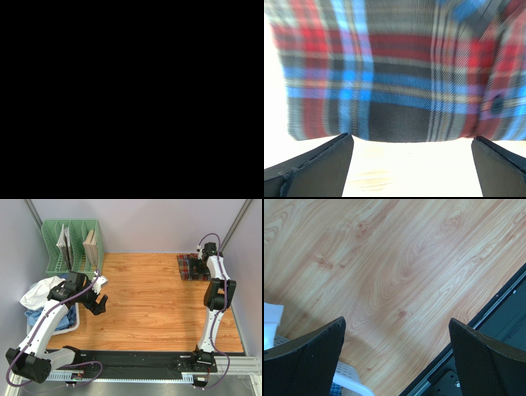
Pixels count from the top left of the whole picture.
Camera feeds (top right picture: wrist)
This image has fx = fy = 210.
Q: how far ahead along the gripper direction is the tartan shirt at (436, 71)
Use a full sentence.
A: Counting only the direction the gripper points, the tartan shirt at (436, 71) is ahead of the jaw tips by 4.4 cm.
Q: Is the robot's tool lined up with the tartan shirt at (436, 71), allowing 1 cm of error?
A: no
